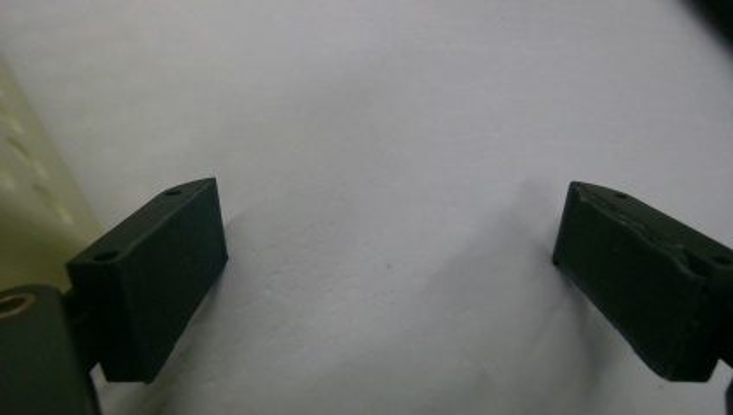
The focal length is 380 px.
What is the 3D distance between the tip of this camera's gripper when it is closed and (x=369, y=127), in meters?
0.03

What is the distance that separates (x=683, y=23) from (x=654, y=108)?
46 mm

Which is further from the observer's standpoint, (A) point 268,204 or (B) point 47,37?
(B) point 47,37

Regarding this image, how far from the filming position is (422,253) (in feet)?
0.33

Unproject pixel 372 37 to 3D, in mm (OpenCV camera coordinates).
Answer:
(2, -61, 133)

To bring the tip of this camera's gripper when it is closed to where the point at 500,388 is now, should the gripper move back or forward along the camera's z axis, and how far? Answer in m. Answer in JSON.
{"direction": "back", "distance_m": 0.024}

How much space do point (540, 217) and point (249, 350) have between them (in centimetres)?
8.5

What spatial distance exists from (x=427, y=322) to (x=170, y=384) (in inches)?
2.46

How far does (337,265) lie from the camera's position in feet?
0.32

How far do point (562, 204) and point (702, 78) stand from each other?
0.08m

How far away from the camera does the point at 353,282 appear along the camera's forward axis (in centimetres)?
9.7

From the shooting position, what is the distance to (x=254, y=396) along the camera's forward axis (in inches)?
3.37

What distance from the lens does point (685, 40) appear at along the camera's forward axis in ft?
0.45

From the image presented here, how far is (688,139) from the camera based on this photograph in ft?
0.39

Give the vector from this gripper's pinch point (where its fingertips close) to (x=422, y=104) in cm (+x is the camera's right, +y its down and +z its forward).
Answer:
(0.8, -3.5, 0.9)

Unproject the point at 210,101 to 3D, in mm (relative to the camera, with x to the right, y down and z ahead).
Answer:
(-50, -34, 120)

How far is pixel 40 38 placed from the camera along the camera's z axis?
0.423 ft

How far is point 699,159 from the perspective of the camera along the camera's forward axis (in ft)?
0.38

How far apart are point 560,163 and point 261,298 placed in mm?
94

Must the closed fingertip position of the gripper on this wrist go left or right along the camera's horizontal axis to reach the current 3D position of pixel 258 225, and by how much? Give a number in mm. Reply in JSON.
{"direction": "left", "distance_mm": 40}

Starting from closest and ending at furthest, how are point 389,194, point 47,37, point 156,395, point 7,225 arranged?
point 7,225 → point 156,395 → point 389,194 → point 47,37

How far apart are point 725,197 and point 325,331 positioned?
0.12 metres

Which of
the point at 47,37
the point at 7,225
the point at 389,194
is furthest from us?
the point at 47,37

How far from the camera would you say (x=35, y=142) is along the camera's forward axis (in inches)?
3.88

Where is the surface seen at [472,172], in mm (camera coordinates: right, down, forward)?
(31, -11, 111)

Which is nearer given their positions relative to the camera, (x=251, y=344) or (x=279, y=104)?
(x=251, y=344)

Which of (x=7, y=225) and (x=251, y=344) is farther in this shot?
(x=251, y=344)
